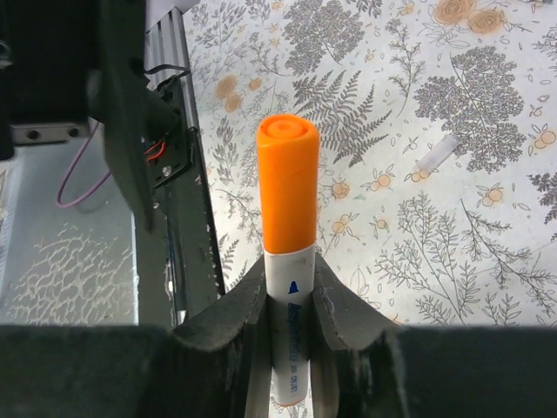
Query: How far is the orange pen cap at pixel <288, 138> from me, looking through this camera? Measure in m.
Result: 0.084 meters.
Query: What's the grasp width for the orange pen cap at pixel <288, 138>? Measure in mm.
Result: 14 millimeters.
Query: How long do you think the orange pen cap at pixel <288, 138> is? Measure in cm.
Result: 3.5 centimeters.
